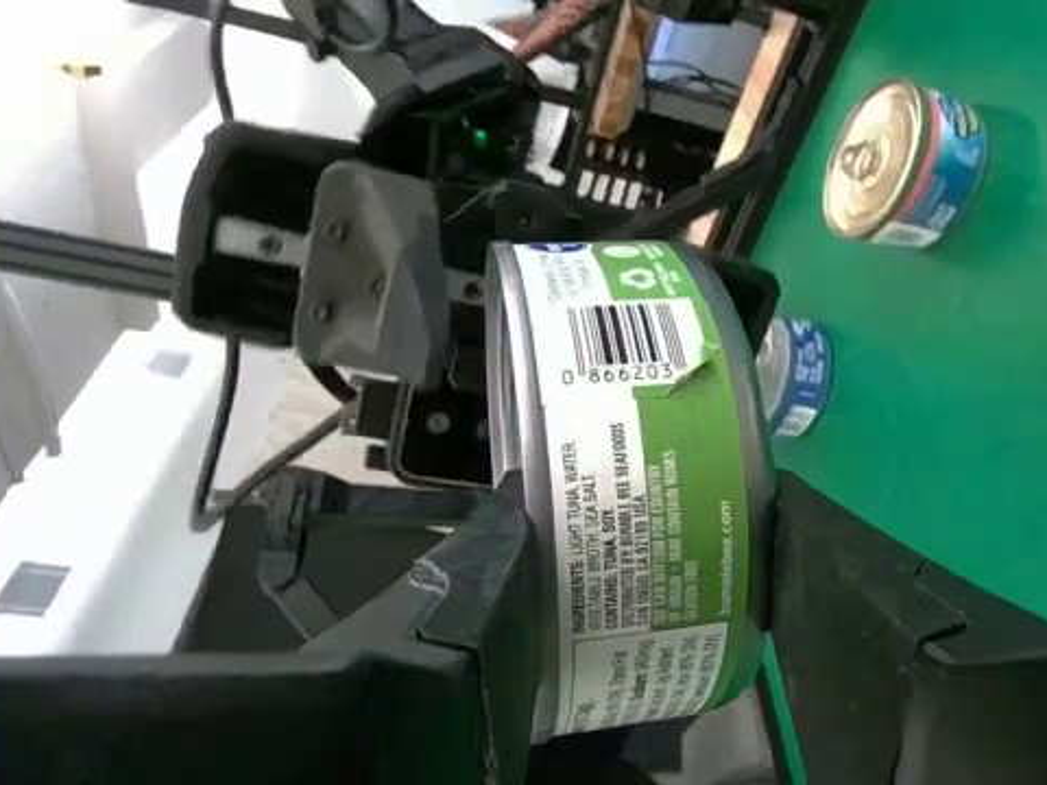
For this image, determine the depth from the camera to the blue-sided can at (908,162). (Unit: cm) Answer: Approx. 34.8 centimeters
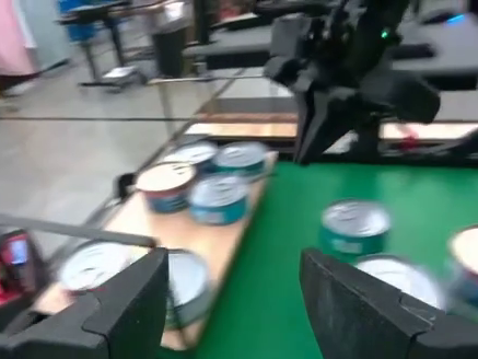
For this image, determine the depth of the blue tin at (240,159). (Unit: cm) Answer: Approx. 55.6 centimeters
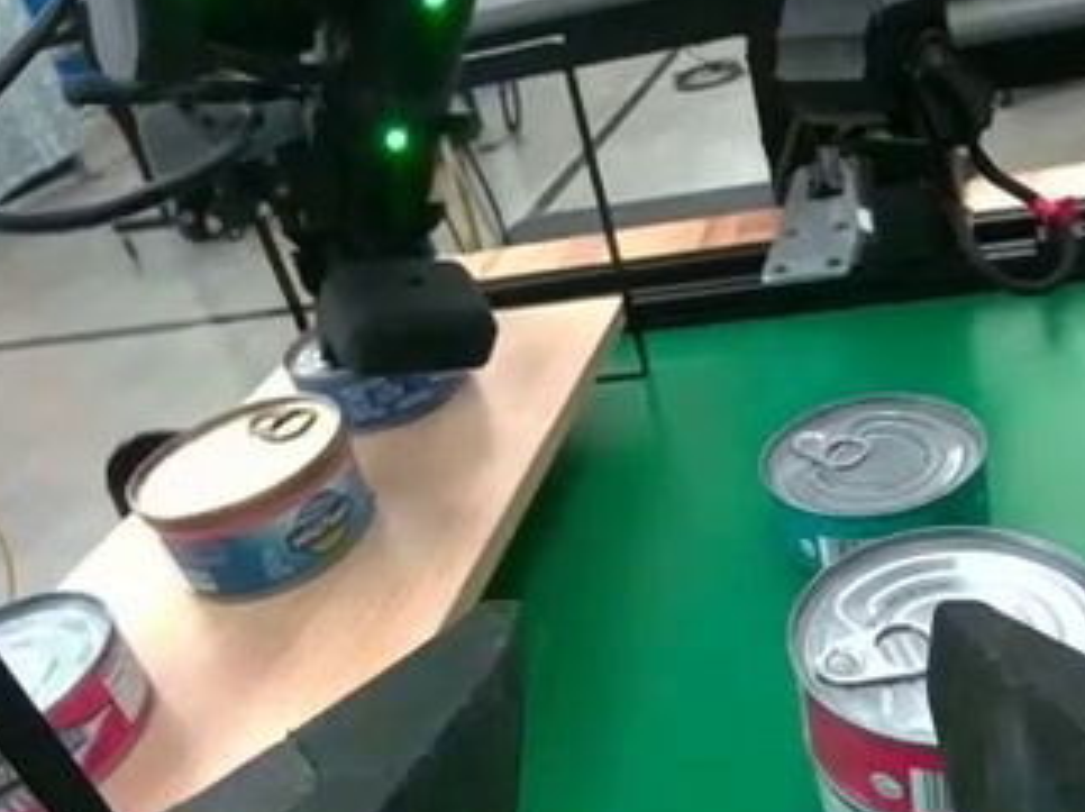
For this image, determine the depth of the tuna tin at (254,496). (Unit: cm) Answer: Approx. 39.0 centimeters
